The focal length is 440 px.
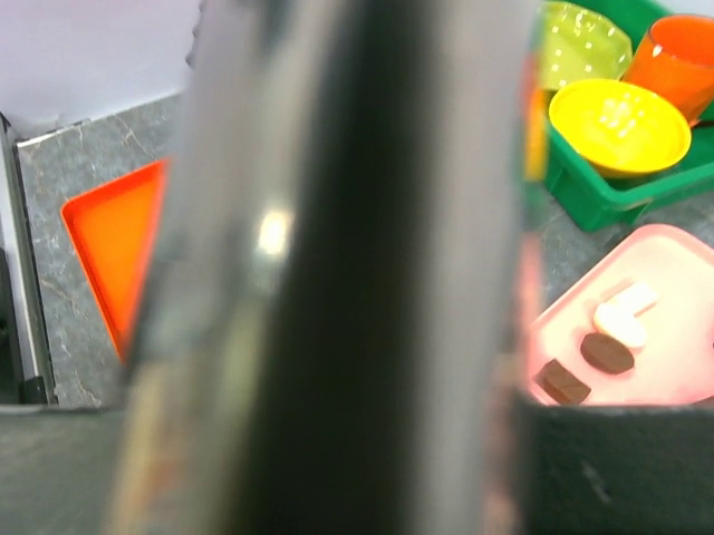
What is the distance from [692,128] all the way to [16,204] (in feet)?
2.283

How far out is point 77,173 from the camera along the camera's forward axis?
0.451 meters

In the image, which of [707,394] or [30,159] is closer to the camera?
[707,394]

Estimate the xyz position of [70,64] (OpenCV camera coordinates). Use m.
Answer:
(-0.332, -0.239, 0.504)

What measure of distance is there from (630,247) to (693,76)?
17.6cm

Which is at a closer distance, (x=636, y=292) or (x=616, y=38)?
(x=636, y=292)

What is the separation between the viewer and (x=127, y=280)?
0.380 metres

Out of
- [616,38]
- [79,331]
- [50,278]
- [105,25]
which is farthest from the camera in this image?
[616,38]

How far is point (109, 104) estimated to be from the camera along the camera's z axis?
21.61 inches

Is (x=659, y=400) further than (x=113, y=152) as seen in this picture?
No

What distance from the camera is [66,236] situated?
407 millimetres

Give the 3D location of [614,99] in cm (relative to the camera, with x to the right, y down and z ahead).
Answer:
(25.9, -16.9, 43.2)

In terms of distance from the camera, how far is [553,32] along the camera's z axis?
0.554 metres

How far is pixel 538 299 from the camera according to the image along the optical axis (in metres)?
0.366

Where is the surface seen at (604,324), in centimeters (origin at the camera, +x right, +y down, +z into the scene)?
(19.9, 4.5, 34.6)

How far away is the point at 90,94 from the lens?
1.750ft

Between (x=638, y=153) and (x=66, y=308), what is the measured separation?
0.536 metres

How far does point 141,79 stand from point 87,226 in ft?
0.811

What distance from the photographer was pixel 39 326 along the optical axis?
35.7 centimetres

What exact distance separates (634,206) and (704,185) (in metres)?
0.129

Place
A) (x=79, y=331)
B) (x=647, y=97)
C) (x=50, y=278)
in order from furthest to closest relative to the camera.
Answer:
(x=647, y=97)
(x=50, y=278)
(x=79, y=331)

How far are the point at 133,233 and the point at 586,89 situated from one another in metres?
0.465

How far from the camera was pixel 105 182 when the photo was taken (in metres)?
0.444
